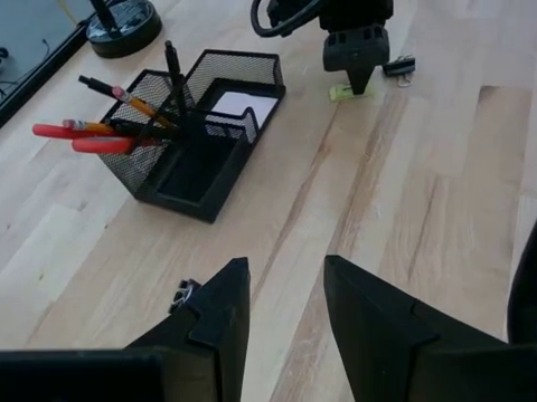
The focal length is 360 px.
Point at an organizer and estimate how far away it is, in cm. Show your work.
Pixel: (178, 168)
Endpoints: (130, 85), (251, 151)
Span in the image = √((251 − 130)² + (151 − 85)²) = 138 px
True span ≈ 14.2 cm
Depth = focal length × true span / span in the image = 360 × 14.2 / 138 = 37.0 cm
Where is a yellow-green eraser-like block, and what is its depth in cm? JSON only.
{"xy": [340, 91], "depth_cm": 43.5}
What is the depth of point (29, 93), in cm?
59.1
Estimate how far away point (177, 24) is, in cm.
61.6
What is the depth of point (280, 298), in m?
0.314
